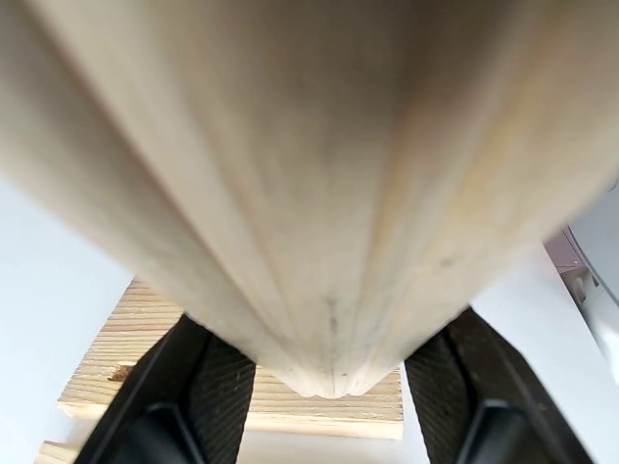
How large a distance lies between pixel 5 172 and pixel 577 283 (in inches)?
13.63

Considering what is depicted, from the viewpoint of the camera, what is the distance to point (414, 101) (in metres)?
0.038

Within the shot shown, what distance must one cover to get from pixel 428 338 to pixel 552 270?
27.3 cm

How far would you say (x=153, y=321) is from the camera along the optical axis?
0.622 feet

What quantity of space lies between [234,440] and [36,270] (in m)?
0.404

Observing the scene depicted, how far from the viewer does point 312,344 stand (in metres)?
0.062

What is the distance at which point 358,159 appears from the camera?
0.133 feet

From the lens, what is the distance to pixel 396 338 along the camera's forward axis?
0.063 meters

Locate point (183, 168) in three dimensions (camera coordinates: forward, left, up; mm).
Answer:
(44, 18, 9)

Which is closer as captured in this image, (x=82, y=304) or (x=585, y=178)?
(x=585, y=178)

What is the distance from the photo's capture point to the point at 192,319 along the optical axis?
0.066m

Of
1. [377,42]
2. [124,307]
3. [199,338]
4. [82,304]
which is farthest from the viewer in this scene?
[82,304]

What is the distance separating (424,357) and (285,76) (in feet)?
0.207

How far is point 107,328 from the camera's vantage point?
19.4cm

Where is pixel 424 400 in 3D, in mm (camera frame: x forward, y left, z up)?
(69, -28, -41)

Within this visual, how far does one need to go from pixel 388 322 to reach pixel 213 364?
37 millimetres

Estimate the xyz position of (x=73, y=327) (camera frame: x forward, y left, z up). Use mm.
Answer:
(282, 222, -90)

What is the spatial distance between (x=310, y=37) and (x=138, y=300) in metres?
0.216

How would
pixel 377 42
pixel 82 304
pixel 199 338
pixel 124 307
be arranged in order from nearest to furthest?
pixel 377 42
pixel 199 338
pixel 124 307
pixel 82 304

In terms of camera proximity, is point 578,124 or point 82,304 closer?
point 578,124

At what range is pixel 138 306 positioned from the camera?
0.201 metres

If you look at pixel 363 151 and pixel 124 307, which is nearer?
pixel 363 151

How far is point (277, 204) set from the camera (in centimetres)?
4.4
